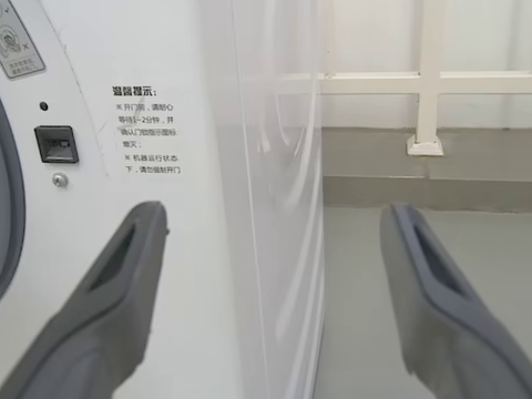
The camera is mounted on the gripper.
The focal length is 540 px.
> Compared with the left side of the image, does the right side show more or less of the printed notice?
less
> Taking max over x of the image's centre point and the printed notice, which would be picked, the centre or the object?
the centre
